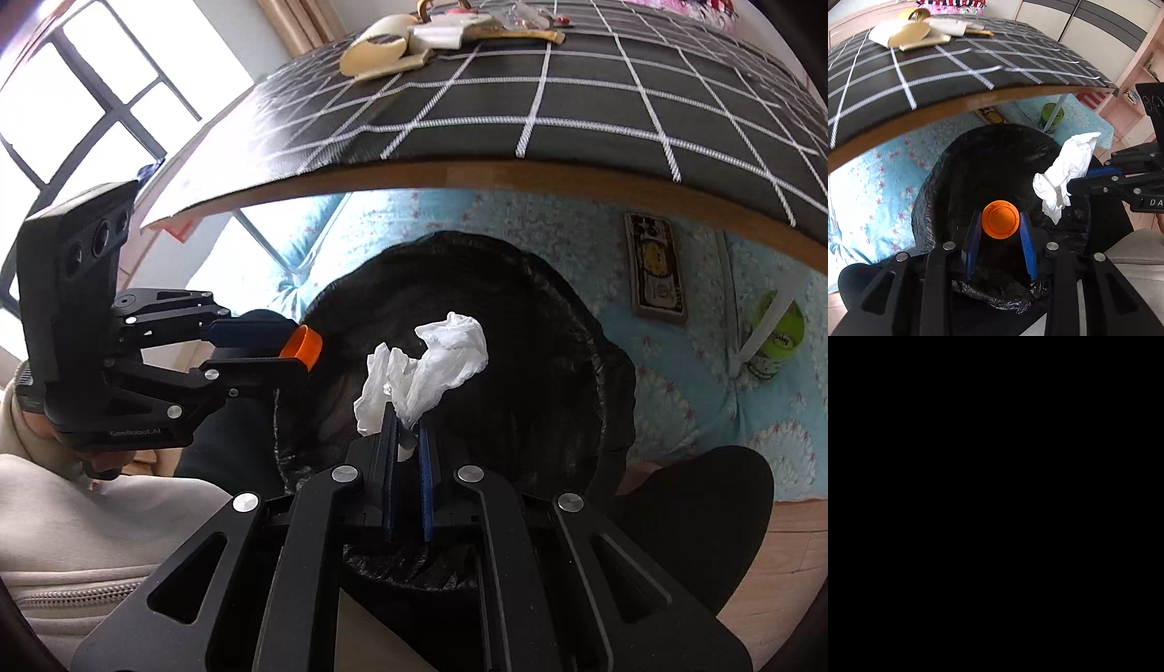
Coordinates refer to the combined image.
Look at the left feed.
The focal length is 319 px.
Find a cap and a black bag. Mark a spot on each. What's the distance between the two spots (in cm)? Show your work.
Cap: at (306, 345), depth ≈ 16.1 cm
Black bag: at (595, 382), depth ≈ 14.2 cm
Offset across the image ≈ 15.0 cm
Depth offset = 16.1 − 14.2 = 1.9 cm
Total distance = √(offset across the image² + depth offset²) = √(15.0² + 1.9²) = 15.1 cm
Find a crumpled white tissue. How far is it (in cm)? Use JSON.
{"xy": [429, 363], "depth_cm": 12.3}
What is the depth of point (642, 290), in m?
0.293
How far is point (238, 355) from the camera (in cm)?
17.7
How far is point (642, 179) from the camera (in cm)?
6.5
